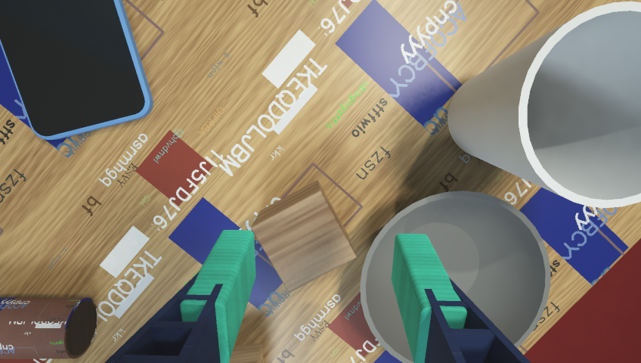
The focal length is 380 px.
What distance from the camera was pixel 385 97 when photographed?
8.73 inches

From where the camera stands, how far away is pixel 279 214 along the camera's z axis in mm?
189

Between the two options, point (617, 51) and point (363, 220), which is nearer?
point (617, 51)

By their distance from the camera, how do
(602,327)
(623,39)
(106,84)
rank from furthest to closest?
(602,327) → (106,84) → (623,39)

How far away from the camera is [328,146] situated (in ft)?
0.737

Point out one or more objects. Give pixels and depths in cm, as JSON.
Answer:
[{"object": "block", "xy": [303, 237], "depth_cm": 19.1}, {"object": "battery", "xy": [46, 327], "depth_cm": 20.2}, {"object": "phone", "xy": [73, 64], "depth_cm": 20.5}, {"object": "bowl", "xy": [471, 256], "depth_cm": 23.4}, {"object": "cup", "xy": [563, 110], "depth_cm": 19.6}]

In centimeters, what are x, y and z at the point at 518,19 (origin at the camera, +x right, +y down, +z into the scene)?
(11.5, -9.4, 21.8)

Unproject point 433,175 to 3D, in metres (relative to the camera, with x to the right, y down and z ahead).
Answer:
(0.069, -0.003, 0.230)

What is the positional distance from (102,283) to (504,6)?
292mm

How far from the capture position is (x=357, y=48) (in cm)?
21.7

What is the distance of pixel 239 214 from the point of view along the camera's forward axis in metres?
0.228

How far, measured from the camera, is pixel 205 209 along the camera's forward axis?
0.227m

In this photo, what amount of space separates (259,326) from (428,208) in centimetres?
12.9

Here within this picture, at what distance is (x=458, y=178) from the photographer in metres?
0.230

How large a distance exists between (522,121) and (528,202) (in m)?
0.124

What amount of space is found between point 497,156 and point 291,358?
6.96 inches

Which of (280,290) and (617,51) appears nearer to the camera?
(617,51)

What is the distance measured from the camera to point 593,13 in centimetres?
12.7
